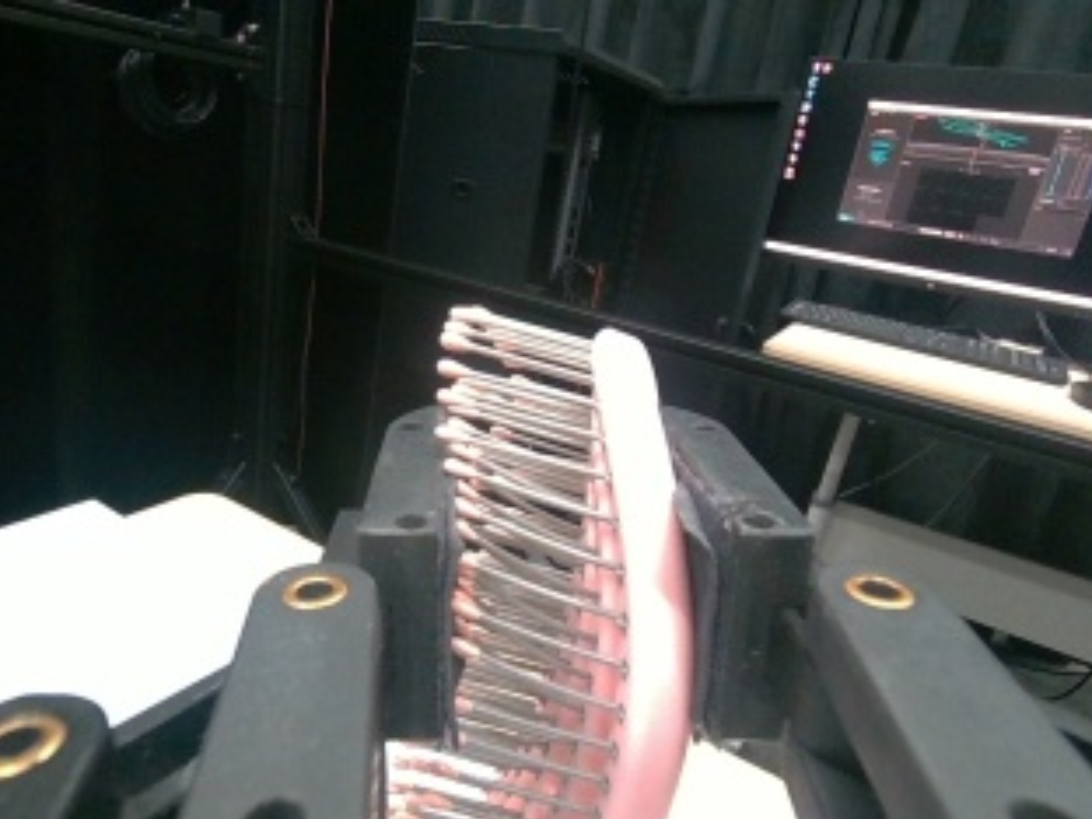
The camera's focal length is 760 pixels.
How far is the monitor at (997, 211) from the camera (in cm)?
119.5
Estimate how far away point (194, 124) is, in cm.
124.4
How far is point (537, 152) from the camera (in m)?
1.377
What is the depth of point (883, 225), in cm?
132.9
